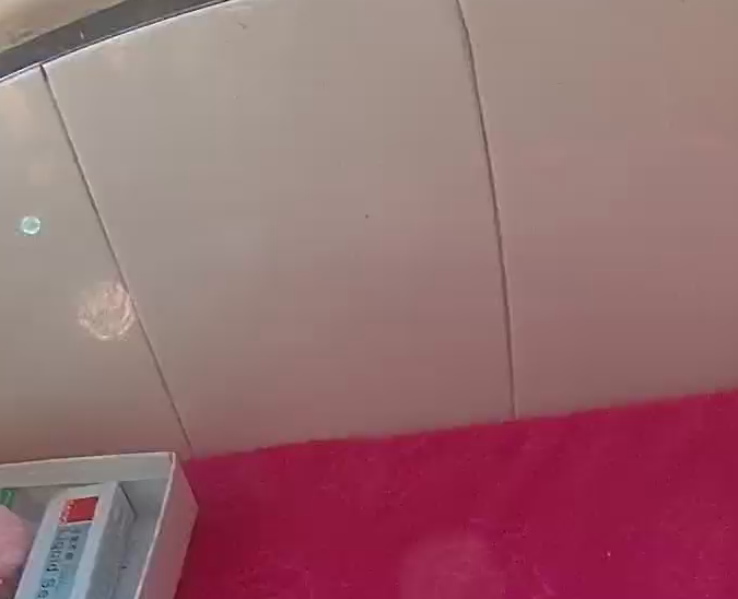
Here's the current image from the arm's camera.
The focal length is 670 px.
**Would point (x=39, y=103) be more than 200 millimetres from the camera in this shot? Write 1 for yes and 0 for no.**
1

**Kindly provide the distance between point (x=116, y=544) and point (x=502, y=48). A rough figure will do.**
around 311 millimetres

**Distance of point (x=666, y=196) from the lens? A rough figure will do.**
around 330 millimetres

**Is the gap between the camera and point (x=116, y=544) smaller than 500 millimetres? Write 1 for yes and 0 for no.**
1

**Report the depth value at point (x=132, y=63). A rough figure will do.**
around 300 millimetres

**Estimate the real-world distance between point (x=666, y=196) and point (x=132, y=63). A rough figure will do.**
around 271 millimetres

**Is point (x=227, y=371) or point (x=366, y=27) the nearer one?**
point (x=366, y=27)

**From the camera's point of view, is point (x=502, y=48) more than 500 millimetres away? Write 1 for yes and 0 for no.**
0

